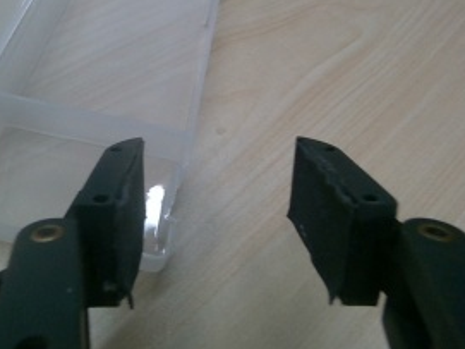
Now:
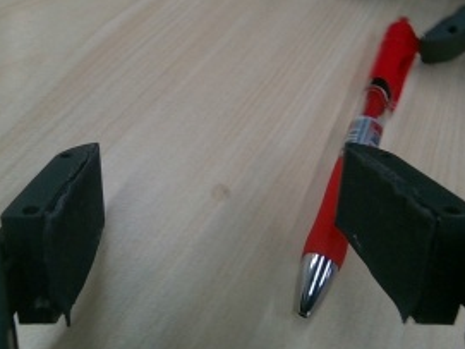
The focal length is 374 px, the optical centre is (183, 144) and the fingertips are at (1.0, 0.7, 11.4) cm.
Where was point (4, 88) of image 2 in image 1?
[231, 115]
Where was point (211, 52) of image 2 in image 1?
[409, 115]
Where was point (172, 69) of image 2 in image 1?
[374, 126]
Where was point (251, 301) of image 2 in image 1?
out of view
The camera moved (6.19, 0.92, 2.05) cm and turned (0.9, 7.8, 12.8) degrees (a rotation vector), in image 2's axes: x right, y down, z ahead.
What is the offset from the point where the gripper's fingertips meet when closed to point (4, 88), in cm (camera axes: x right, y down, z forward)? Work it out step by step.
Match in image 1: (231, 115)
Lens distortion: small
With the camera's turn undone = (231, 115) rotated by (-0.9, -7.8, -12.8) degrees = (173, 117)
Parallax in x = 173 - 4 = 169 px
Pixels from centre = 173 - 183 = -10 px
Depth = (focal length × move right - pixels from centre × move ahead) / parallax = (374 × 6.19 - (-10) × 2.05) / 169 = (2315.06 - (-20.5)) / 169 = 2335.56 / 169 = 13.8 cm
Right of the camera = (x - centre x) × depth / focal length = (4 - 183) × 13.8 / 374 = -6.6 cm
Down from the camera = (y - centre y) × depth / focal length = (88 - 144) × 13.8 / 374 = -2.1 cm
Offset = (right, down, depth) - fingertips = (-6.6, -2.1, 13.8) - (1.0, 0.7, 11.4) = (-7.6, -2.8, 2.4) cm
Between the fingers? no
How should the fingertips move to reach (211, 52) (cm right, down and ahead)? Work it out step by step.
Match in image 1: (409, 115)
Lens distortion: small
With the camera's turn undone = (409, 115) rotated by (-0.9, -7.8, -12.8) degrees = (334, 82)
Parallax in x = 334 - 211 = 123 px
Pixels from centre = 334 - 183 = 151 px
Depth = (focal length × move right - pixels from centre × move ahead) / parallax = (374 × 6.19 - 151 × 2.05) / 123 = (2315.06 - 309.55) / 123 = 2005.51 / 123 = 16.3 cm
Right of the camera = (x - centre x) × depth / focal length = (211 - 183) × 16.3 / 374 = 1.2 cm
Down from the camera = (y - centre y) × depth / focal length = (52 - 144) × 16.3 / 374 = -4.0 cm
Offset = (right, down, depth) - fingertips = (1.2, -4.0, 16.3) - (1.0, 0.7, 11.4) = (0.2, -4.7, 4.9) cm
Between the fingers? no
